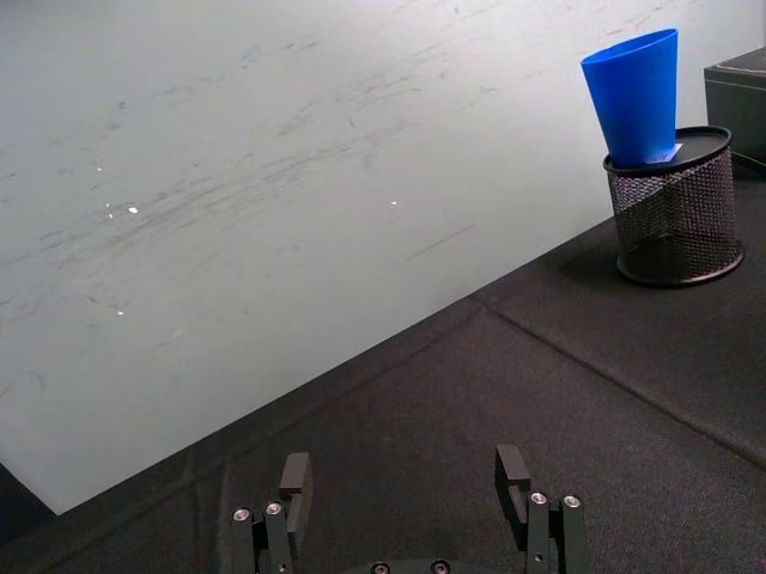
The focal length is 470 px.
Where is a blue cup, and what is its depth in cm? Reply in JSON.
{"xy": [631, 74], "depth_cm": 31.9}
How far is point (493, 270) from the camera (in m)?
0.778
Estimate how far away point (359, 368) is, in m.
0.422
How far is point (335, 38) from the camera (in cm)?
60.0
